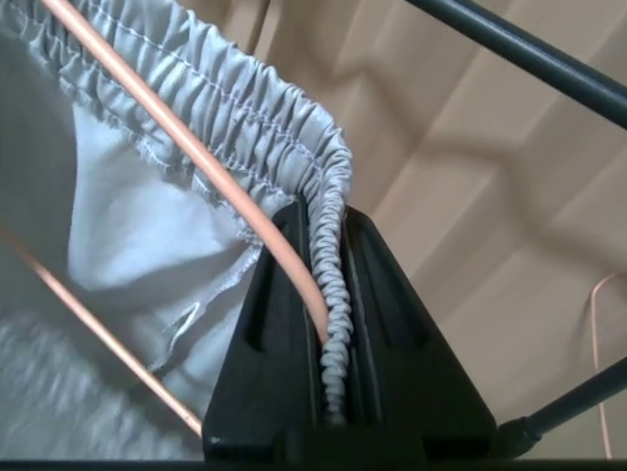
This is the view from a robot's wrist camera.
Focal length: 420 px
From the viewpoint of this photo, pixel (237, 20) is 59.6 centimeters away.
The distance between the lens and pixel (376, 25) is 51.2 centimeters.
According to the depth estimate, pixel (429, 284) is 64.6 centimeters from the camera.
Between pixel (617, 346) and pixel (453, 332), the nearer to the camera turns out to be pixel (617, 346).
